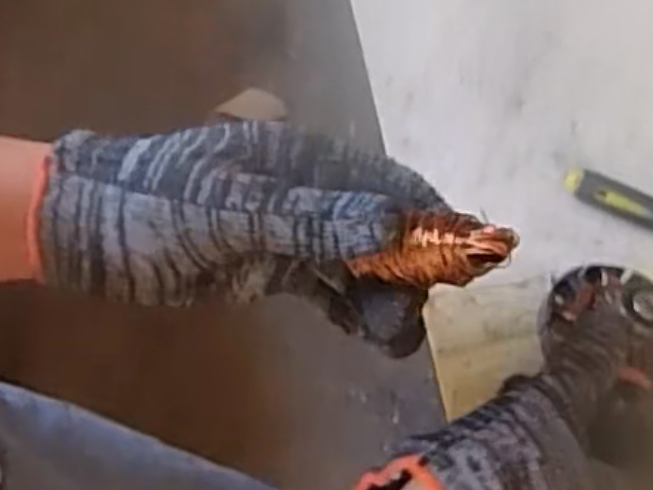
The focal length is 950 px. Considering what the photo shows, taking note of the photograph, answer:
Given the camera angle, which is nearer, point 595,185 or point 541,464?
point 541,464

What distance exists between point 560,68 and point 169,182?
251 millimetres

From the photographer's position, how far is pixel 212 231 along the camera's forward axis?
1.078 ft

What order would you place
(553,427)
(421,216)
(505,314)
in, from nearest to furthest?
(421,216), (553,427), (505,314)

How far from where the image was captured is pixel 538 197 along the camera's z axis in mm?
480

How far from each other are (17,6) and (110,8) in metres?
0.097

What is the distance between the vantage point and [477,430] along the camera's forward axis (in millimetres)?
360

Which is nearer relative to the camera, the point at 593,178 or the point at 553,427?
the point at 553,427

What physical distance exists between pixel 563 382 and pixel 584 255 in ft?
0.359

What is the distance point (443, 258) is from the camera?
32.4 cm

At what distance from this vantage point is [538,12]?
502 millimetres

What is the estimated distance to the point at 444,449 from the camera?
354mm

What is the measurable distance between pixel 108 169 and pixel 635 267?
266 mm

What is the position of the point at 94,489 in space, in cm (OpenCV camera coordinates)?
(-11.2, 11.7, 46.9)

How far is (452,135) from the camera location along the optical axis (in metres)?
0.494

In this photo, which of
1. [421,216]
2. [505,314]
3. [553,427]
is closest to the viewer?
[421,216]

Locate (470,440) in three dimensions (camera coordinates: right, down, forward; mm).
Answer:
(54, 73, 357)

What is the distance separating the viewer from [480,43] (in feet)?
1.644

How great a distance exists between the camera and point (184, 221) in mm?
329

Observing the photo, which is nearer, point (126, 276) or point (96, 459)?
point (126, 276)

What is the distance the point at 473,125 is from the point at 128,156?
215 millimetres

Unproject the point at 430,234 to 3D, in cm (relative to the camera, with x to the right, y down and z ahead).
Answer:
(3.6, -0.4, 32.7)

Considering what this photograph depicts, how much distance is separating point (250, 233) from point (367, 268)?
0.152ft
